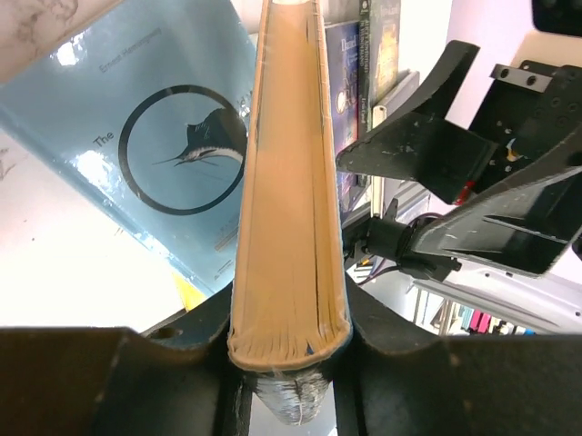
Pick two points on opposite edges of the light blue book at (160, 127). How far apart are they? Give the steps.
True size ≈ 14.9 cm
Endpoints: (97, 205), (243, 27)
Apparent size = sqrt((243 - 97)^2 + (205 - 27)^2) = 230 px
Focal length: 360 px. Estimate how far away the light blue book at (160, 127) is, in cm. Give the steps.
Distance = focal length * true size / apparent size = 360 * 14.9 / 230 = 23.3 cm
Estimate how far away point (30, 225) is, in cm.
21.3
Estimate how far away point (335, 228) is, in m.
0.083
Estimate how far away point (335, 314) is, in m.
0.071
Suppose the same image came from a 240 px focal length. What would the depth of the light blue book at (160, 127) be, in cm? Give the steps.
Distance = focal length * true size / apparent size = 240 * 14.9 / 230 = 15.5 cm
